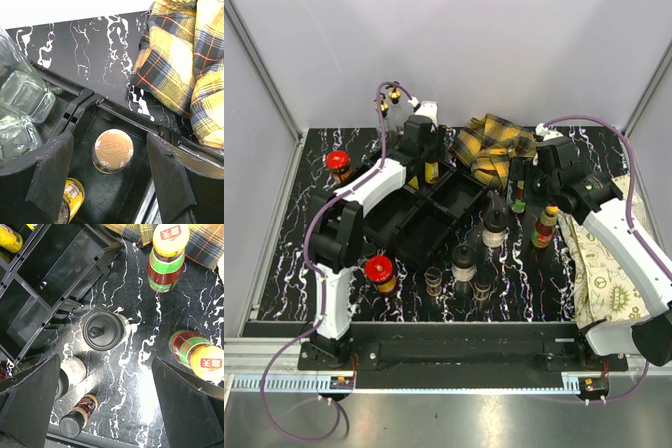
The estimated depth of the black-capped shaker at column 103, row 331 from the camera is 0.273 metres.
